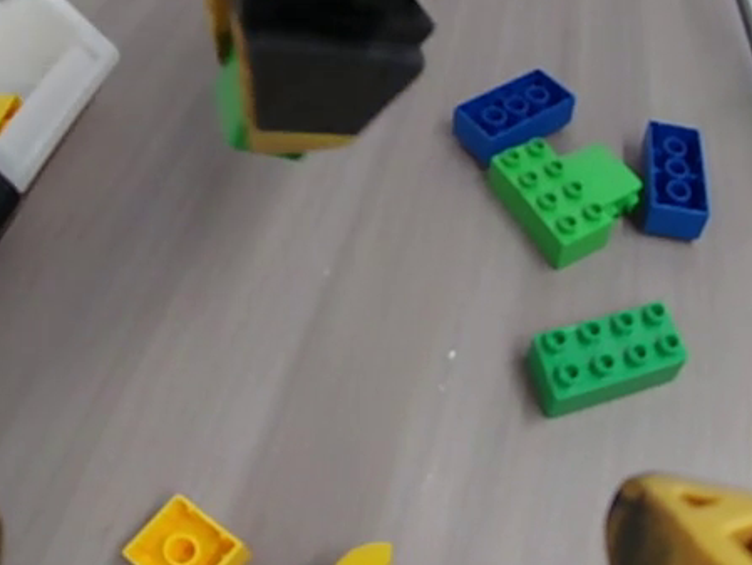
Looking at the blue brick at (528, 108) and the green brick at (588, 362), the one lying farther from the gripper's fingertips is the blue brick.
The green brick at (588, 362), when compared with the white rectangular plastic bin at (25, 41) in the photo, sits on the right.
Against the green brick at (588, 362), in depth from the camera, the white rectangular plastic bin at (25, 41) is farther.
